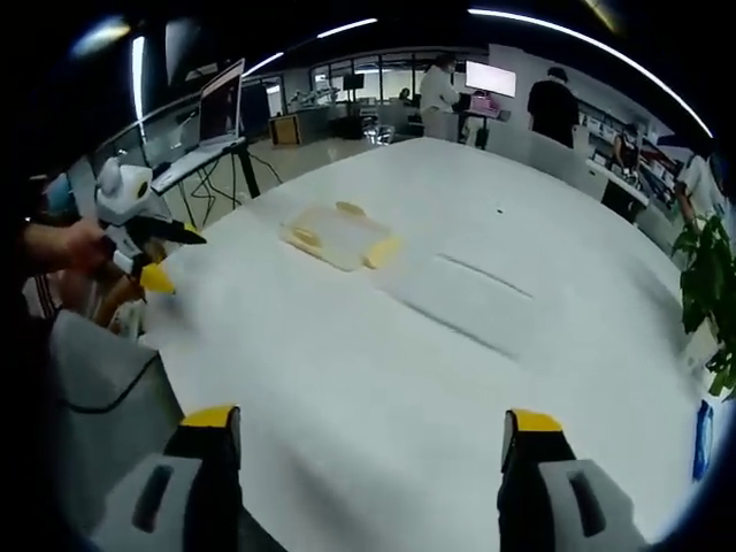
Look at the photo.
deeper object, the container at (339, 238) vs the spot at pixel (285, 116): the spot at pixel (285, 116)
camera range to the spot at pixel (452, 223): 15 inches
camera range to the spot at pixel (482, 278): 12 inches
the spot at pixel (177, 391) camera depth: 8 inches
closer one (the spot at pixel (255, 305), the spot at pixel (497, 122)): the spot at pixel (255, 305)
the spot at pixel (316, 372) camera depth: 9 inches
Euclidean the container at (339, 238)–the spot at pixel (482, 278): 8 inches
